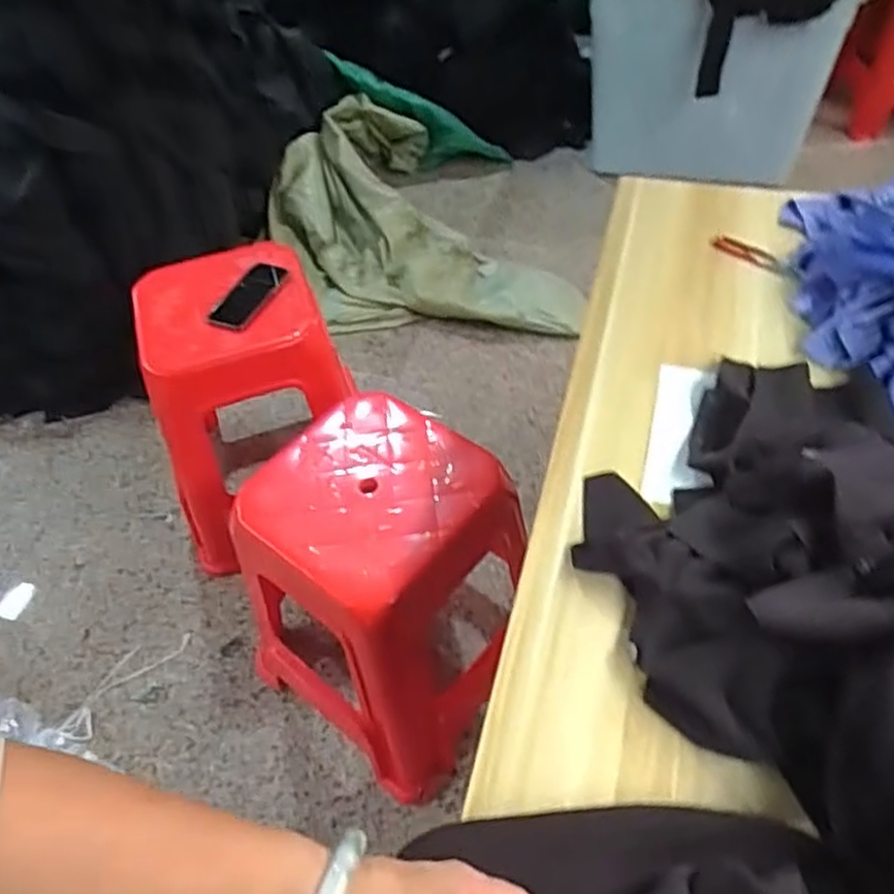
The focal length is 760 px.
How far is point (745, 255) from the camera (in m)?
0.97
